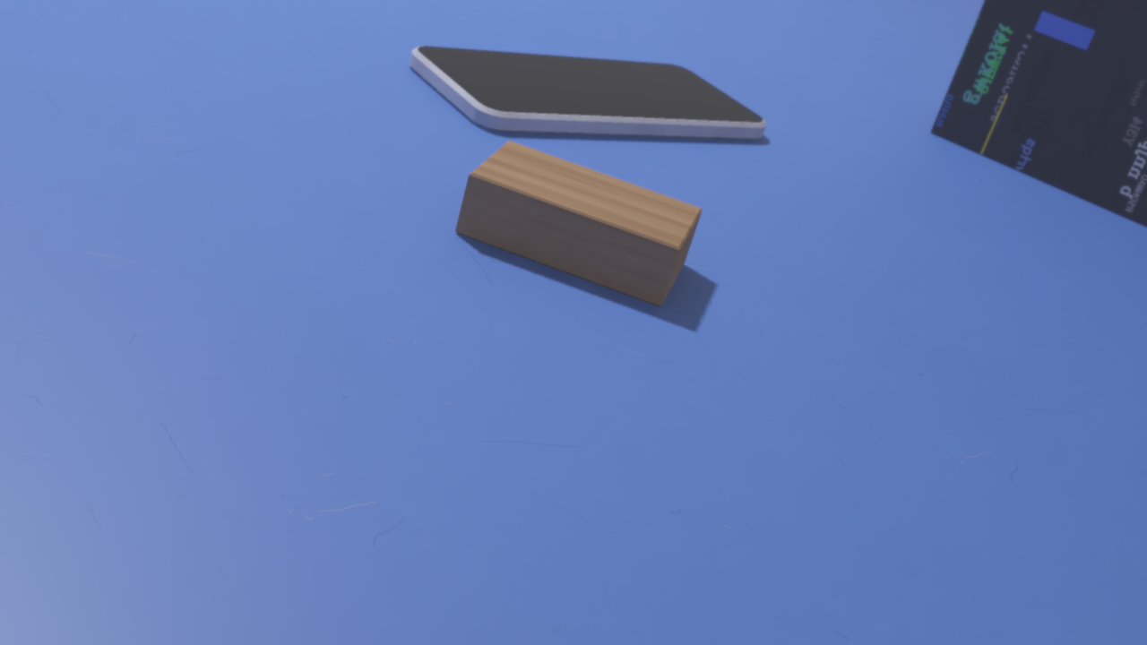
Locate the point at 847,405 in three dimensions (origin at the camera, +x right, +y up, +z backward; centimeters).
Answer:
(7.8, -2.4, -36.7)

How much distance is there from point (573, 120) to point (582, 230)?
0.126 meters

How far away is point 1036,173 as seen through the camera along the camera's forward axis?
0.628 metres

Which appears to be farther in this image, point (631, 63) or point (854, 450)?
point (631, 63)

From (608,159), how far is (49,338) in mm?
250

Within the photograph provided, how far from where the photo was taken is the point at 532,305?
0.370 meters

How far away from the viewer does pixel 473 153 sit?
0.463 m

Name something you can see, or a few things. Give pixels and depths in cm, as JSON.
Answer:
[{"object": "block", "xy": [579, 221], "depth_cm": 38.7}]

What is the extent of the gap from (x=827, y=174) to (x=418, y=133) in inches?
7.26

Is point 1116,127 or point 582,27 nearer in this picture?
point 1116,127

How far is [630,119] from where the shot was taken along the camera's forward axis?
1.706 feet

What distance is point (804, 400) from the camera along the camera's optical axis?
1.190 ft

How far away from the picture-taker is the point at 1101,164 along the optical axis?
610 millimetres

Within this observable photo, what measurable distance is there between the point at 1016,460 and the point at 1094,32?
312 mm

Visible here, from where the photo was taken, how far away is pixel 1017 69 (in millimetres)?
621

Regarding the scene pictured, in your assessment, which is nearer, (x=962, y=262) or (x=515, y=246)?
(x=515, y=246)

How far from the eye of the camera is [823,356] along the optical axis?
0.391 meters

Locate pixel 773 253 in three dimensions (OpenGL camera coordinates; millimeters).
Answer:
(70, 24, -454)
